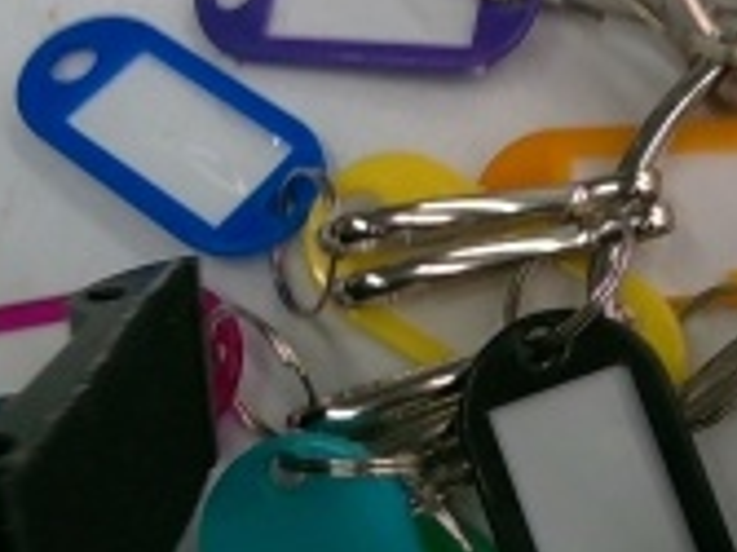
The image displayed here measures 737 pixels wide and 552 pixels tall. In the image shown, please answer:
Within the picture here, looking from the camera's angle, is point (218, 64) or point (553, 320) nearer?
point (553, 320)

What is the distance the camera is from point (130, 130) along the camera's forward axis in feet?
0.428

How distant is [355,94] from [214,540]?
0.199 feet

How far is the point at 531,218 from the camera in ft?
0.350

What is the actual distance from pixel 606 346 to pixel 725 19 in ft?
0.149

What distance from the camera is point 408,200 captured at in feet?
0.367

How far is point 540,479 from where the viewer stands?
3.68 inches

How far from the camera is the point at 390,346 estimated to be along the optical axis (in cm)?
11.5

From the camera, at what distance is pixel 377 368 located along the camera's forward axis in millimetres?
115

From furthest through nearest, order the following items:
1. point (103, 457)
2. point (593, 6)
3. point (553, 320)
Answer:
point (593, 6), point (553, 320), point (103, 457)

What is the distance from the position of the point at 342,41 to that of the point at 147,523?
72 mm

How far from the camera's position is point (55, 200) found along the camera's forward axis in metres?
0.131

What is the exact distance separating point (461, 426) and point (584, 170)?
3.6 centimetres

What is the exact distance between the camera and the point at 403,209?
0.360 ft

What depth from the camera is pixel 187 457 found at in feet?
0.292

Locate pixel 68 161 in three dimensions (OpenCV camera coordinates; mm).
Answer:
(-40, -15, 132)

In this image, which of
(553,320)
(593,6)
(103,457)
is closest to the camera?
(103,457)

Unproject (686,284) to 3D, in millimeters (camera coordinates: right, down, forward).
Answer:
(38, 1, 111)

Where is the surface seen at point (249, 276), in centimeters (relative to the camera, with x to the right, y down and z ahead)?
(-1.4, 0.0, 12.2)

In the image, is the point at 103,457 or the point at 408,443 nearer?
the point at 103,457

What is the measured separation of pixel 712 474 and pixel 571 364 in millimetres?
24

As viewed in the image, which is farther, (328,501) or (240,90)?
(240,90)
